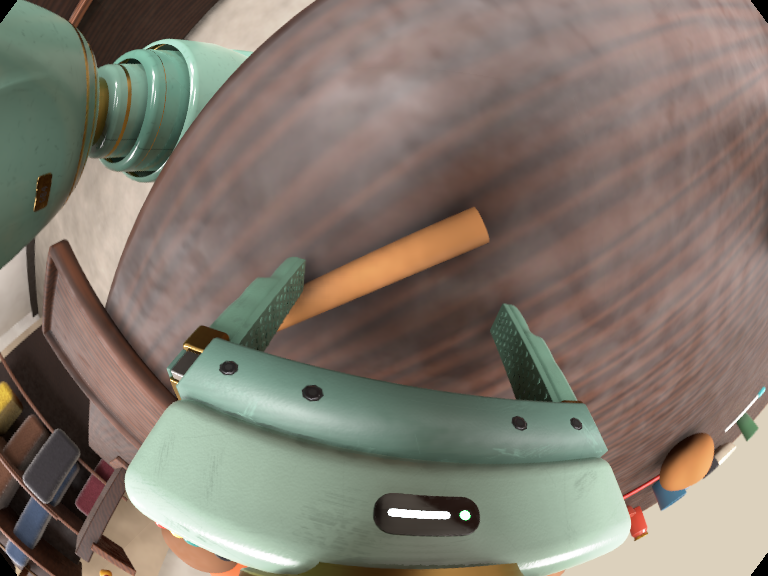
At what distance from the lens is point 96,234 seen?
1.057m

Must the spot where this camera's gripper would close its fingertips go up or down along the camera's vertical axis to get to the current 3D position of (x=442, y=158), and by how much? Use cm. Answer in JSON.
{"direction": "up", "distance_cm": 7.1}

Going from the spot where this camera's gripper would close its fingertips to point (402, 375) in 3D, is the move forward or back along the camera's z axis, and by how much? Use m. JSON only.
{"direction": "forward", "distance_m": 0.046}

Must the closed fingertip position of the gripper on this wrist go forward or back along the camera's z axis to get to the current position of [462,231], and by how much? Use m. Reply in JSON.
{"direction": "back", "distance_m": 0.024}

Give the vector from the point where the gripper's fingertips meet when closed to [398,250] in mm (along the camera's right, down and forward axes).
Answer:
(-4, -23, -14)

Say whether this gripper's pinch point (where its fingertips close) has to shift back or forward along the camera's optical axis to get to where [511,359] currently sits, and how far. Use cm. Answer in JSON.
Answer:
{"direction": "back", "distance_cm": 2.8}

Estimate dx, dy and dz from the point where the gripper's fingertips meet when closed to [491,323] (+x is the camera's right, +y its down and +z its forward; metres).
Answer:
(0.059, 0.018, 0.020)

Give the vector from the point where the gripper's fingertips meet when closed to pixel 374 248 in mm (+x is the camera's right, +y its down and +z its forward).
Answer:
(-16, -27, 4)

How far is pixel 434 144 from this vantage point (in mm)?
128

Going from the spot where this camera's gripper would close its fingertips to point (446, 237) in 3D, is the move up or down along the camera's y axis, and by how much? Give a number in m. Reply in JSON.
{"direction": "up", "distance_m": 0.029}

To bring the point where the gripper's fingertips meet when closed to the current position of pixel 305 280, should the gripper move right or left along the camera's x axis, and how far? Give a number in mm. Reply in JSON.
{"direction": "left", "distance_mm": 59}

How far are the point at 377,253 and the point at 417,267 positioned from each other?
0.022 metres

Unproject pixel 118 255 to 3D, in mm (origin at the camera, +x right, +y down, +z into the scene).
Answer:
(-1544, -189, 1108)

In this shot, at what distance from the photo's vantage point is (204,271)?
17.2 cm

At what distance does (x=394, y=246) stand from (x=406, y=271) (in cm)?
1.4

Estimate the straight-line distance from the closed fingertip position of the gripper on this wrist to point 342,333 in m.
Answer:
0.057

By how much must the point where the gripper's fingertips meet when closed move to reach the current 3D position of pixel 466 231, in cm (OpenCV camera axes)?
(2.9, -3.2, -2.4)

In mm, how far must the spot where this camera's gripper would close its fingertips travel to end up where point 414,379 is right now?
79

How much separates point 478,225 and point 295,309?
10.9cm

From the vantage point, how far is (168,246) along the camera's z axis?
0.544 feet
